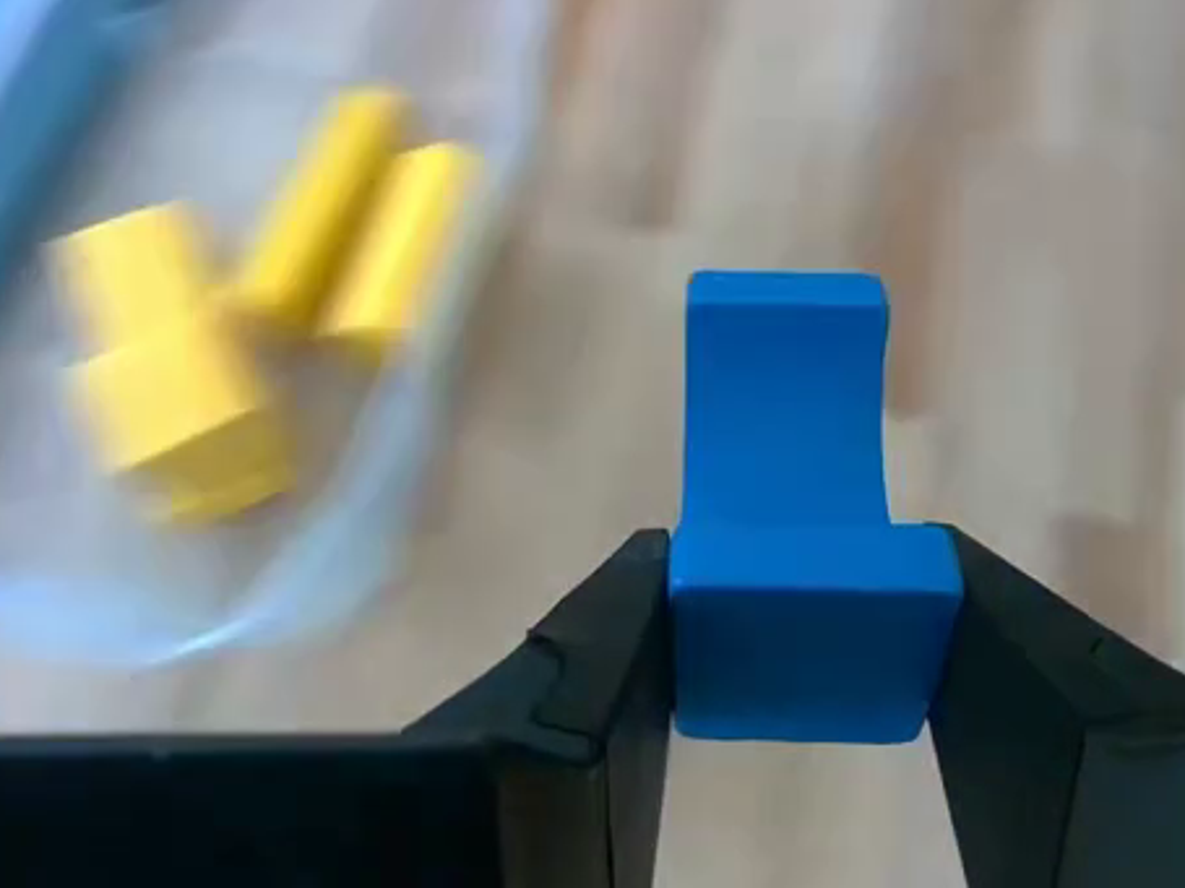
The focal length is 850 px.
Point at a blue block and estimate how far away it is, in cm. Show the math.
Location: (787, 446)
Edges: (815, 272), (815, 740)
Size in pixels = 740 - 272 = 468 px
Actual size ≈ 5.4 cm
Distance = focal length * actual size / size in pixels = 850 * 5.4 / 468 = 9.8 cm
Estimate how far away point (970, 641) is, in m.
0.08
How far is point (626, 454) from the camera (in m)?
0.25
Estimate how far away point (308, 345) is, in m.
0.25
